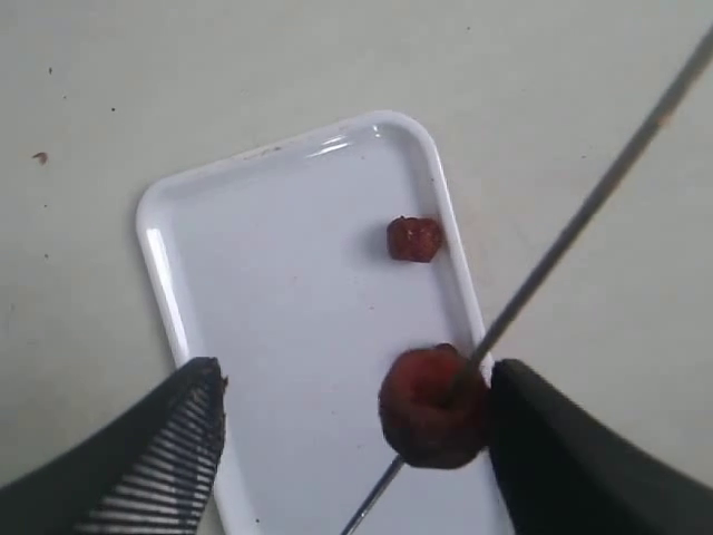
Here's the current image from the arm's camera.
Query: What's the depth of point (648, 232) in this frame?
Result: 26.4 cm from the camera.
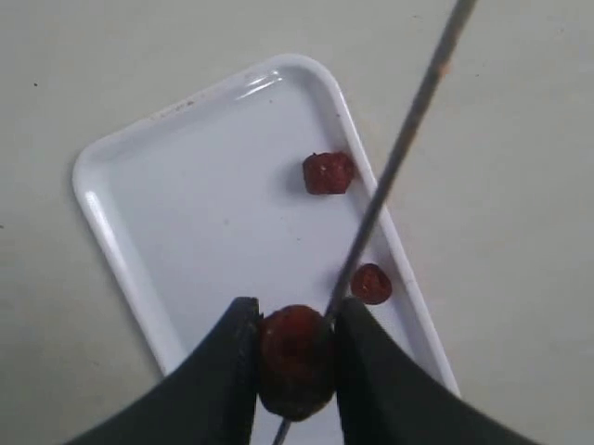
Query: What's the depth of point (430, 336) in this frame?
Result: 27.1 cm from the camera.
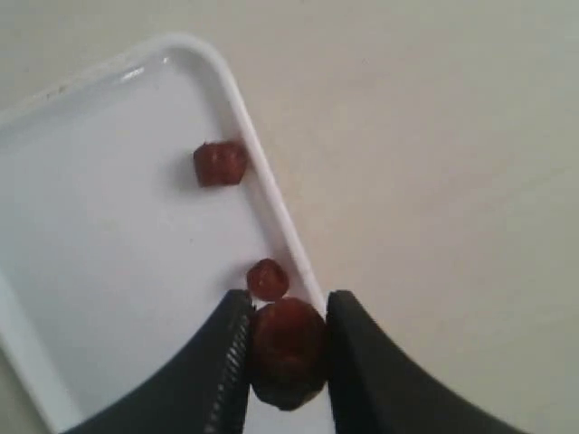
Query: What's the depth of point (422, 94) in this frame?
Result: 23.6 cm from the camera.
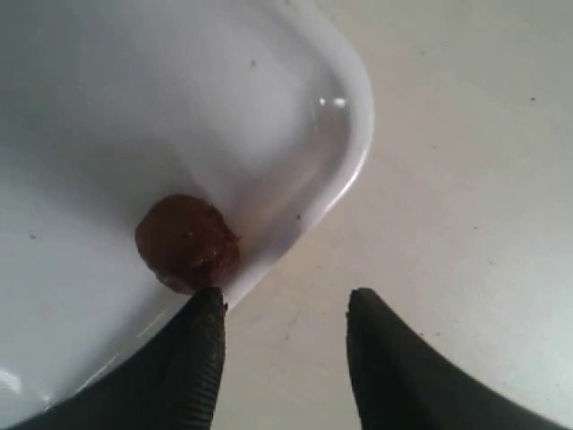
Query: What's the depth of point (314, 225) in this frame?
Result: 14.0 cm from the camera.
